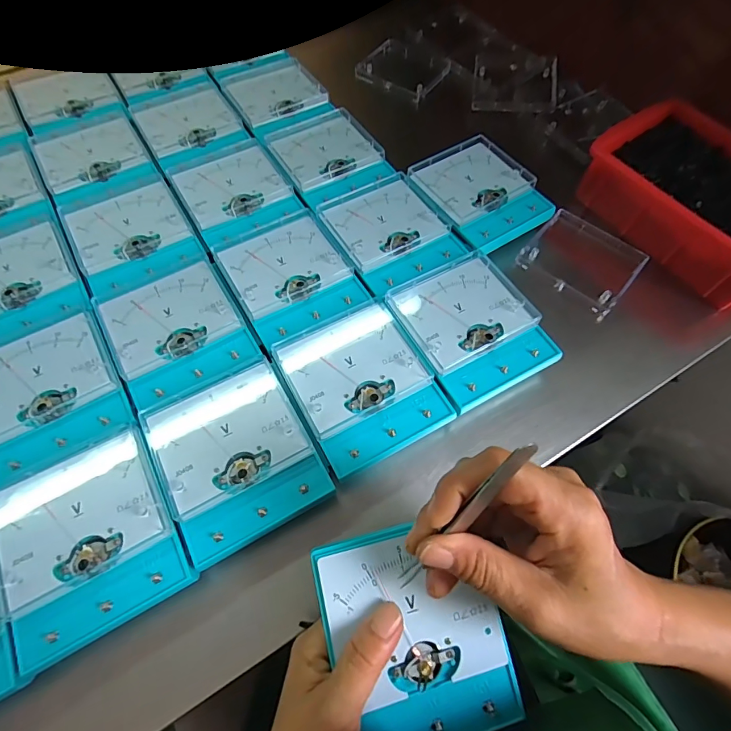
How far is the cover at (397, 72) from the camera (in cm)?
55.9
